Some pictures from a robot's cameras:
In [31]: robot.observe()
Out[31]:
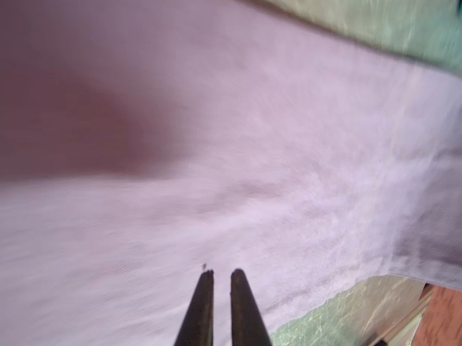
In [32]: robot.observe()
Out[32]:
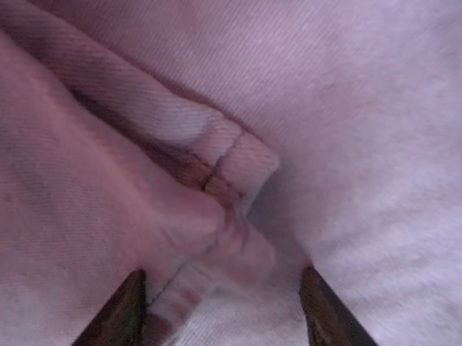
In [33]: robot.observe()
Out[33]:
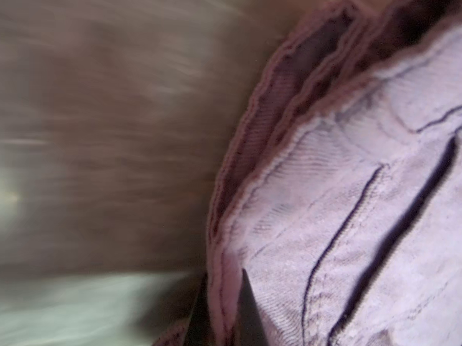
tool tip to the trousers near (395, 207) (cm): 8.0
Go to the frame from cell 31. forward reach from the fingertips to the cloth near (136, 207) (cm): 3.8
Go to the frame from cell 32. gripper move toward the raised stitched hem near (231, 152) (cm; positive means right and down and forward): [0.4, -4.5, 1.4]
